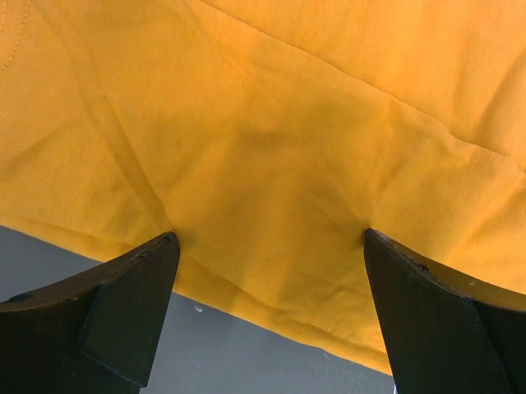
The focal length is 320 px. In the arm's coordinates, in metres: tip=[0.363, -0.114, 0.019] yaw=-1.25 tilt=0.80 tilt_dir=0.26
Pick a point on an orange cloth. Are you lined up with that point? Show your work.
Orange cloth: pixel (271, 123)
Spot straight below the gripper: (268, 237)
Offset right in the picture ≈ 0.002 m
Offset up in the picture ≈ 0.053 m
Picture right, in the arm's axes = (cos(yaw), sin(yaw)) = (cos(-1.25), sin(-1.25)) = (0.315, -0.949)
Picture up, in the arm's axes = (-sin(yaw), cos(yaw)) = (0.949, 0.315)
Move = offset right · picture right + offset up · picture up = 0.002 · (0.315, -0.949) + 0.053 · (0.949, 0.315) = (0.051, 0.015) m
New position = tip + move = (0.363, -0.114) + (0.051, 0.015) = (0.414, -0.099) m
Length of the move = √(0.051² + 0.015²) = 0.053 m
Lined up (within 0.02 m)? 0.053 ≥ 0.02, so no
